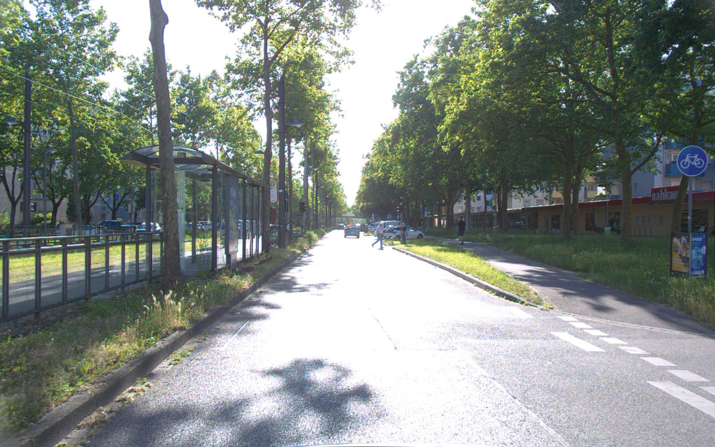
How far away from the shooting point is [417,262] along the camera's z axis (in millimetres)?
24730

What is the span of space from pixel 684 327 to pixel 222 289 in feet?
25.5

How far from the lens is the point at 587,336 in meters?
8.54

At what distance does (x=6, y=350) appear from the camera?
5713 mm

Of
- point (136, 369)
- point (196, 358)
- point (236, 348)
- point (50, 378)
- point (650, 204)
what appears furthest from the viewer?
point (650, 204)

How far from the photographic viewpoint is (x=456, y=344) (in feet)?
25.3

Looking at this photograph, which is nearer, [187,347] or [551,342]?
[187,347]

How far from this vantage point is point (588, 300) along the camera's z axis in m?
12.0

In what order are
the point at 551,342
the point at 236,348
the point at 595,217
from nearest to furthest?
the point at 236,348 < the point at 551,342 < the point at 595,217

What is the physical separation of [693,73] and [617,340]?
18370 millimetres

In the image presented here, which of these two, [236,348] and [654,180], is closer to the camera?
[236,348]

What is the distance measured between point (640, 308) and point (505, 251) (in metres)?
19.0

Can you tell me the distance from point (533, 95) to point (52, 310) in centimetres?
2693

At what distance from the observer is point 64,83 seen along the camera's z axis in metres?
32.2

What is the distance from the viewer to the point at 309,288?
1423 cm

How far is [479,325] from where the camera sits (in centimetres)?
937

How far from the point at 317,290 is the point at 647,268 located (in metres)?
7.78

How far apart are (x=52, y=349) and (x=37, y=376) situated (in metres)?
0.93

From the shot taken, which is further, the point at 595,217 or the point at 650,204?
the point at 595,217

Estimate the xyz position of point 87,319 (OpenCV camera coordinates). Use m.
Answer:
(-3.47, 1.19, 7.56)

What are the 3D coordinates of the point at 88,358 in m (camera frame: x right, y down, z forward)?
(-2.64, 1.27, 5.77)

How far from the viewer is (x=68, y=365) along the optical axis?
552 centimetres

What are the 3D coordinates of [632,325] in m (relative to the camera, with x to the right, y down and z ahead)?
(4.27, 1.60, 9.53)
